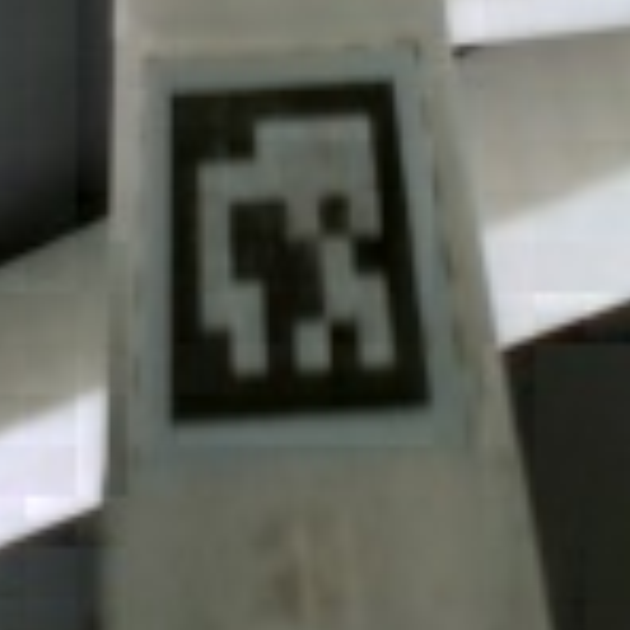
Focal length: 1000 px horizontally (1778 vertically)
point-to-point distance the spot at x=550, y=251–the spot at x=35, y=257 (cm):
11
the spot at x=35, y=257 distance from viewpoint (cm):
23
farther from camera (the spot at x=595, y=130 vs the spot at x=544, y=372):
spot at x=544, y=372
the spot at x=493, y=276 ↔ the spot at x=455, y=3 distance (cm):
4
the spot at x=563, y=143 distance from lens (cm):
20
depth of the spot at x=455, y=3 (cm):
17
the spot at x=493, y=276 distance from lens (cm):
20
